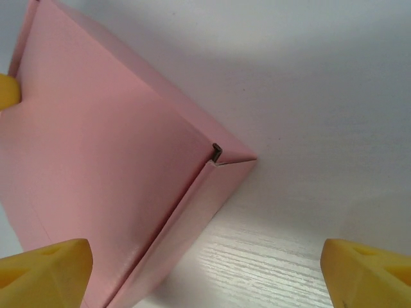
In camera coordinates, the box @ [103, 167] has a depth of 4.6in.
In camera coordinates, point [148, 248] has a depth of 4.1in.
In camera coordinates, point [213, 67] has a depth of 5.0in.
In camera coordinates, point [167, 161] has a depth of 3.8in.
In camera coordinates, point [245, 296] has a depth of 4.7in.
In camera coordinates, point [162, 148] has a depth of 3.9in.
The straight-line distance between the box @ [103, 167] and point [329, 252] is 4.0in.
